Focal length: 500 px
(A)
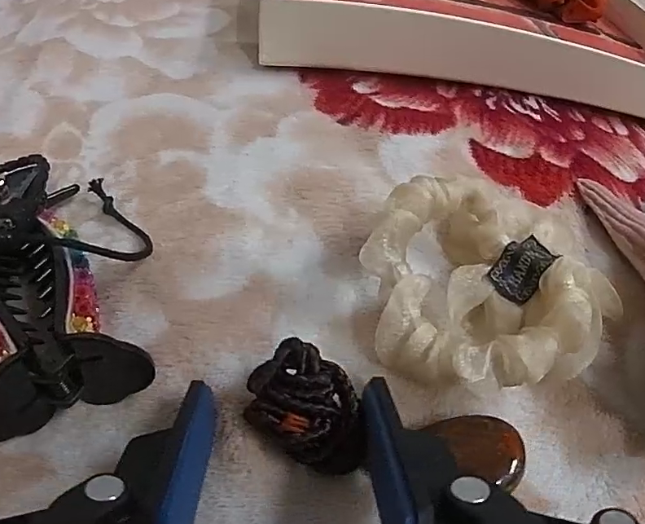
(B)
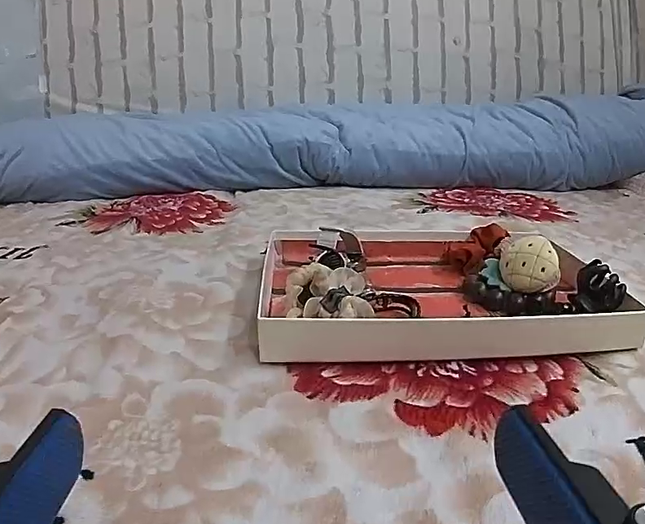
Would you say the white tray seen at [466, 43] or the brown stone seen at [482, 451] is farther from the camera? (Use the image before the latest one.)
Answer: The white tray
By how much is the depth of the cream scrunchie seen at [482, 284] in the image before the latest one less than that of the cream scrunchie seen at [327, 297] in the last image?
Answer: 0.260 m
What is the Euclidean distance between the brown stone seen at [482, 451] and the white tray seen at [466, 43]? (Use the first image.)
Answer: Approx. 0.186 m
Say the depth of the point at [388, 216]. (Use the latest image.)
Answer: Approx. 0.764 m
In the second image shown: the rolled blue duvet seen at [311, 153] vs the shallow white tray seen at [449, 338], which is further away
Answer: The rolled blue duvet
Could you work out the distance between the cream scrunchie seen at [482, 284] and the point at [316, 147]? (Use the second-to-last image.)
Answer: Approx. 0.086 m
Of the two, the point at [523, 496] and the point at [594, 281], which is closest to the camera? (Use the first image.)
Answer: The point at [523, 496]
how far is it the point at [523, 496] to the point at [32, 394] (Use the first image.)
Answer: Approx. 0.124 m
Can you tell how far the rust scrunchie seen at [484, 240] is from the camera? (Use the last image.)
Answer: Approx. 0.551 m
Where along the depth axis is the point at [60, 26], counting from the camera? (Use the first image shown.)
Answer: Approx. 0.245 m
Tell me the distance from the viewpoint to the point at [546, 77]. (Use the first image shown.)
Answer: Approx. 0.233 m
